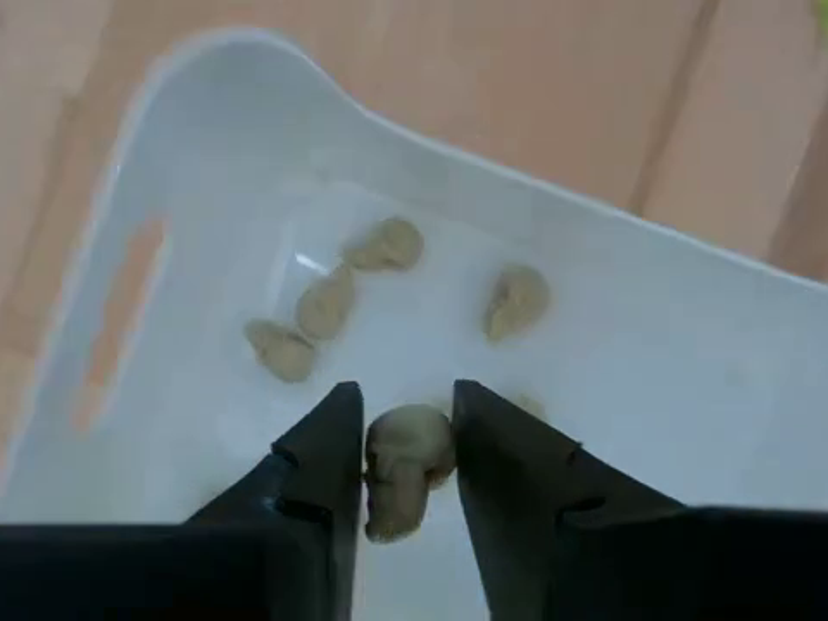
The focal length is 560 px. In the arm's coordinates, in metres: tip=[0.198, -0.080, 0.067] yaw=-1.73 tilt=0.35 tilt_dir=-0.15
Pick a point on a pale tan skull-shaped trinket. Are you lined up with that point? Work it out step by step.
Pale tan skull-shaped trinket: at (404, 470)
Going straight down, the gripper lands at: (394, 412)
Offset right in the image ≈ 0.000 m
Offset up in the image ≈ -0.006 m
Image right, in the arm's axes = (cos(yaw), sin(yaw)) = (cos(-1.73), sin(-1.73)) = (-0.159, -0.987)
Image up, in the arm's axes = (-sin(yaw), cos(yaw)) = (0.987, -0.159)
Move = offset right × image right + offset up × image up = 0.000 × (-0.159, -0.987) + (-0.006) × (0.987, -0.159) = (-0.006, 0.001) m
Goal = tip + move = (0.198, -0.080) + (-0.006, 0.001) = (0.192, -0.079) m
Distance to move = √((-0.006)² + 0.001²) = 0.006 m
Lined up (within 0.02 m)? 0.006 < 0.02, so yes
